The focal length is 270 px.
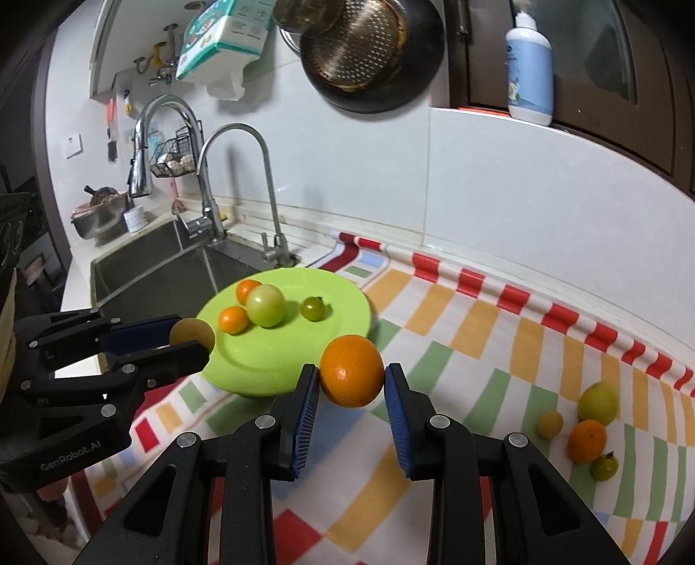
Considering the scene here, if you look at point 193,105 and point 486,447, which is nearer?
point 486,447

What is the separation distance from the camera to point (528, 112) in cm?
20.1

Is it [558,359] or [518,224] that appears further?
[518,224]

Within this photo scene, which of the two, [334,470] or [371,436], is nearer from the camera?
[334,470]

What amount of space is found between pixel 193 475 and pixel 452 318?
31.6 centimetres

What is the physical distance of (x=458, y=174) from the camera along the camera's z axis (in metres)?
0.30

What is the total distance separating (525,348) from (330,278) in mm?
271

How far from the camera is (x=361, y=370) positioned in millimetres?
112

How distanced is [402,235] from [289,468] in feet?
1.25

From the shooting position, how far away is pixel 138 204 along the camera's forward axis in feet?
2.57

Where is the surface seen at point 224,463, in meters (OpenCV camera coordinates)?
(-0.038, 0.048, 0.062)

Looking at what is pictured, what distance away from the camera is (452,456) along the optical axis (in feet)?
0.20

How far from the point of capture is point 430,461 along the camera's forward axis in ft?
0.21

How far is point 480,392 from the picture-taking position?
229mm

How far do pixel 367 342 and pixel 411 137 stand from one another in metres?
0.31

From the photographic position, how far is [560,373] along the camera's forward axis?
230mm

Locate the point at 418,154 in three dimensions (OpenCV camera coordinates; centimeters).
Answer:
(9.0, -19.4, 31.3)
